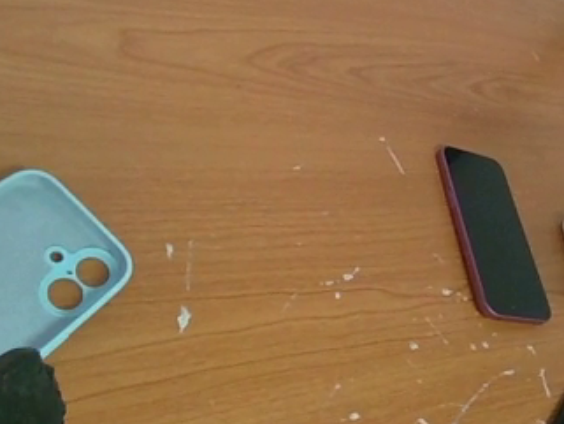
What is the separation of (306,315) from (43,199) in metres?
0.15

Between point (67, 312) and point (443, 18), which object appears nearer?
point (67, 312)

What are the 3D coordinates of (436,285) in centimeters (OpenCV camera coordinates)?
(10.6, 5.0, 47.0)

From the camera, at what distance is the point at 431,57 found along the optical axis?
60.8cm

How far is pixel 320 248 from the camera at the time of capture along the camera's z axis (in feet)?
1.42

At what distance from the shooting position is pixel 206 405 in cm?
35.1

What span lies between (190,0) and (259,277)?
210mm

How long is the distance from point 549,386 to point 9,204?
365mm

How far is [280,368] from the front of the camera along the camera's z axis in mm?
381

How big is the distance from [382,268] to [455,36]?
308 millimetres

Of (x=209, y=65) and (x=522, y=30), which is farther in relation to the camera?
(x=522, y=30)

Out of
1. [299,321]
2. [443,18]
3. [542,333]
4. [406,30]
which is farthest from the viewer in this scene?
[443,18]

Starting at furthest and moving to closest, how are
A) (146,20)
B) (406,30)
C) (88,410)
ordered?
1. (406,30)
2. (146,20)
3. (88,410)

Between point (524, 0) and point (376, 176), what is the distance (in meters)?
0.43

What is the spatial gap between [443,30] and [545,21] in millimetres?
220

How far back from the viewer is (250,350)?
0.38 metres

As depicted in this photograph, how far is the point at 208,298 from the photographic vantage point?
0.38m

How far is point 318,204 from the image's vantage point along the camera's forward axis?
1.484ft

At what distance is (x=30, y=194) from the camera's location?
354mm

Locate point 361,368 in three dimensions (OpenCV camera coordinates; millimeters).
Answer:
(47, 90, 407)

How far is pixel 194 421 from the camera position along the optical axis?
34.5cm

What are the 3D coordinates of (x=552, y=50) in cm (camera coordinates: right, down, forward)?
(31.4, -18.7, 75.4)
